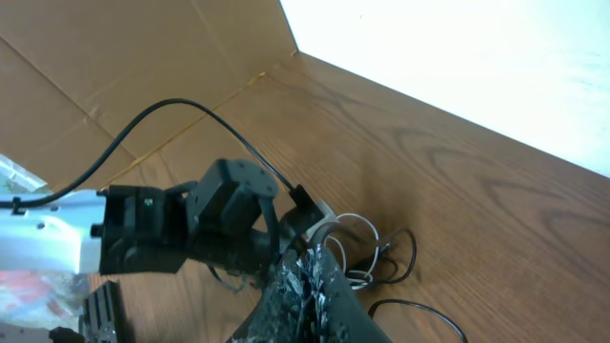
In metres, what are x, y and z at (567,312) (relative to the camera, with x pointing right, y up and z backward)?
(0.314, -0.169, -0.362)

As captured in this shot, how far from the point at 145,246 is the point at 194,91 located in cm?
72.1

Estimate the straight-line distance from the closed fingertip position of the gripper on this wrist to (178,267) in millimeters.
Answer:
250

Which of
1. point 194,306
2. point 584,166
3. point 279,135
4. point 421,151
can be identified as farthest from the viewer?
point 279,135

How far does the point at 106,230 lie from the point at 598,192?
2.003 feet

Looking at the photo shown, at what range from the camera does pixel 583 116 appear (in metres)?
0.416

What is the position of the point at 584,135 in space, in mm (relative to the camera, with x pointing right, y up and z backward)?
(399, 48, -432)

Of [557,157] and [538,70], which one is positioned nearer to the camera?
[538,70]

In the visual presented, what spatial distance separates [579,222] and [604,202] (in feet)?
0.156

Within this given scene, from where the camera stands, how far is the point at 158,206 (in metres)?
0.310

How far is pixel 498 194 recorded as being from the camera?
48.0cm

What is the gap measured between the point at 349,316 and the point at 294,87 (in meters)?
0.866

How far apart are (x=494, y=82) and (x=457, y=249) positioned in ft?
0.898

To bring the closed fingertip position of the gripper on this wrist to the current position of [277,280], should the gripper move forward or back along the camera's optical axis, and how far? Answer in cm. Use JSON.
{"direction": "back", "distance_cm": 1.9}

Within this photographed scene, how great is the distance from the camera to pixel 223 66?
0.911 meters

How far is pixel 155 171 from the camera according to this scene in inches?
33.93

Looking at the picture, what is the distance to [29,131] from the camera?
0.745 m

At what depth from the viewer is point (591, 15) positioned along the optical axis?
1.126 feet

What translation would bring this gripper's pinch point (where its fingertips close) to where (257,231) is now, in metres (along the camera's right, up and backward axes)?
(-0.052, -0.037, -0.270)

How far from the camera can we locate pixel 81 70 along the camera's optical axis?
73.6 centimetres

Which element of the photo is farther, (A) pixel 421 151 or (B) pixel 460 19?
(A) pixel 421 151

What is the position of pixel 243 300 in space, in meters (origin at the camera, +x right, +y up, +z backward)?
(-0.099, -0.220, -0.520)

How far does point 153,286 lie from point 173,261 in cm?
37.9

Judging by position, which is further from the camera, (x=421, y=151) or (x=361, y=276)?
(x=421, y=151)

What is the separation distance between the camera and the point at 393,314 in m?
0.426

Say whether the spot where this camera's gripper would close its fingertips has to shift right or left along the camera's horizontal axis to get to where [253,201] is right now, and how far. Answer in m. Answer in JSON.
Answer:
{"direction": "left", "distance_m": 0.049}

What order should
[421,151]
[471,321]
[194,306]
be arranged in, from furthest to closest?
[421,151], [194,306], [471,321]
